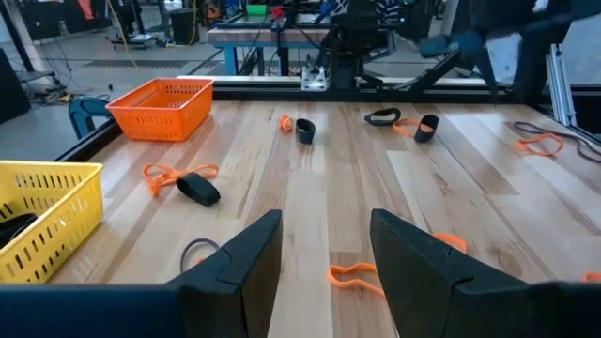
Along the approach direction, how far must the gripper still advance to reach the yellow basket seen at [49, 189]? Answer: Looks like 176mm.
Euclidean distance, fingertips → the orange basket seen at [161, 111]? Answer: Something like 390mm.
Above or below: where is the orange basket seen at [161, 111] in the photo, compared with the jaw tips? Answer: The orange basket seen at [161, 111] appears above the jaw tips in the photo.
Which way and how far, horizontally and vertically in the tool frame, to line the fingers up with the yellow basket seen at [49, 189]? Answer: Move 261mm to the left and 62mm down.
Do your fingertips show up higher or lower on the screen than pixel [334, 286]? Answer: In the photo, the fingertips appear higher than pixel [334, 286].
